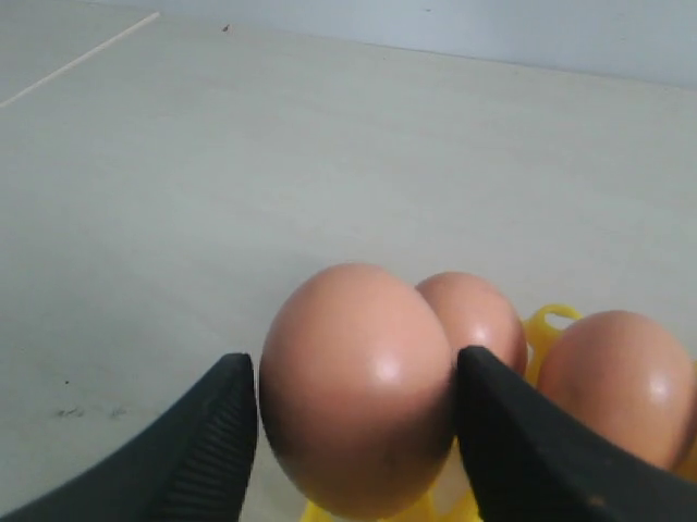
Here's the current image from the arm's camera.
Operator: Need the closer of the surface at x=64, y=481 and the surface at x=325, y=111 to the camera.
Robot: the surface at x=64, y=481
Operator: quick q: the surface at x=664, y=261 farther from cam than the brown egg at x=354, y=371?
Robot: yes
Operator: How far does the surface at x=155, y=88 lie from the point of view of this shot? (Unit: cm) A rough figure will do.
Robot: 47 cm
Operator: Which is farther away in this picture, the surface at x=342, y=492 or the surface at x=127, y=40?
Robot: the surface at x=127, y=40
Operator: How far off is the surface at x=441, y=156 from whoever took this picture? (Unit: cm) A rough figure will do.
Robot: 33 cm
